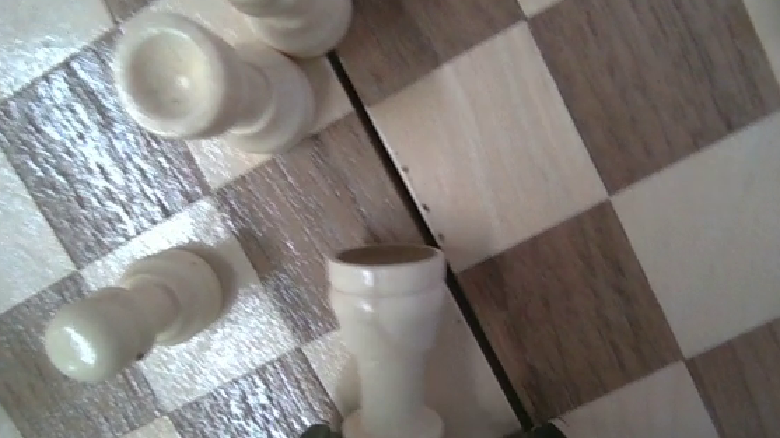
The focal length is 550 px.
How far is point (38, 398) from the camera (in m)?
0.104
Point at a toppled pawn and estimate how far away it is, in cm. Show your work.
Pixel: (164, 301)
Edge pixels: (55, 365), (212, 270)
Size in the image = sqrt((212 - 55)**2 + (365 - 270)**2) = 184 px
Actual size ~ 2.8 cm
Depth = focal length * actual size / size in the image = 550 * 2.8 / 184 = 8.4 cm
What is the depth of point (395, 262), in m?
0.080
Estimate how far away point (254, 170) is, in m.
0.091
